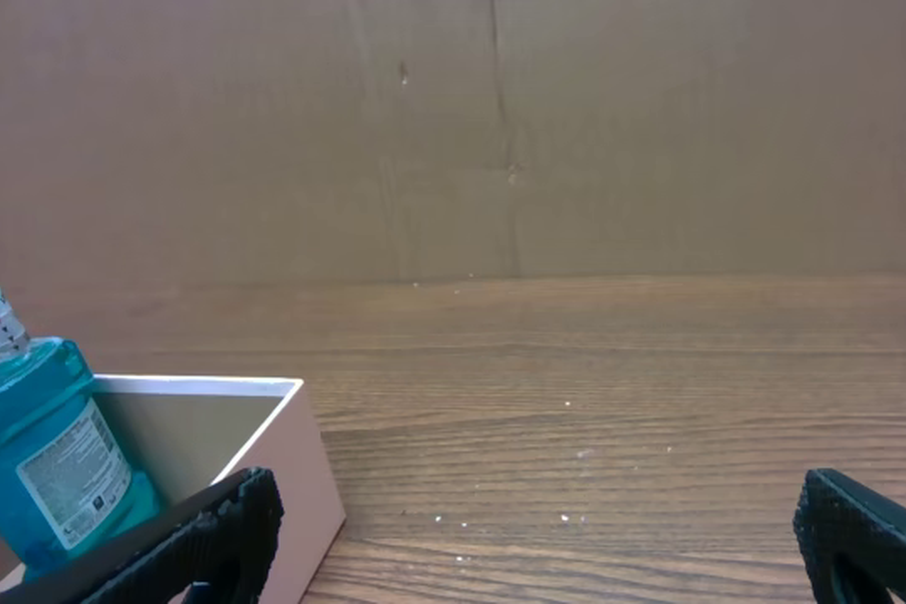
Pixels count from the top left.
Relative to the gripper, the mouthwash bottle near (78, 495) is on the left.
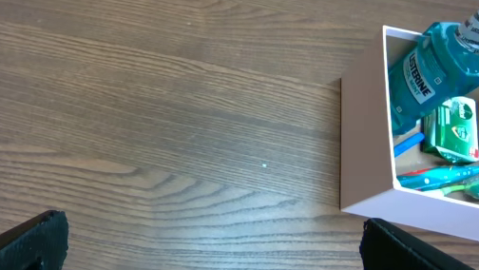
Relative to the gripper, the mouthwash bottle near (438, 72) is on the right.
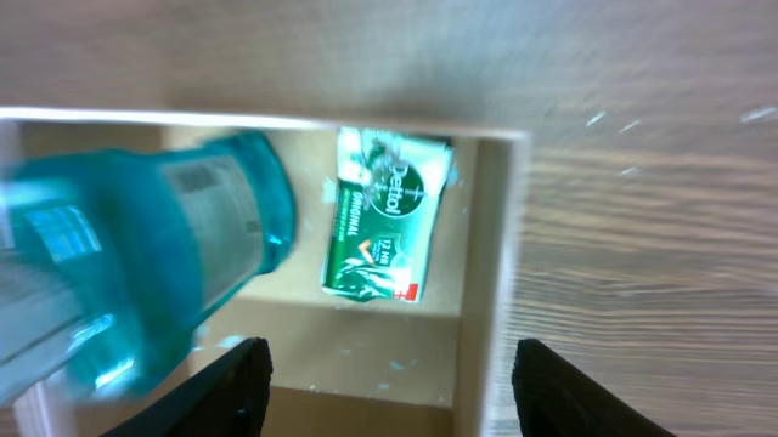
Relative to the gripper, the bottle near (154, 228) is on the left.
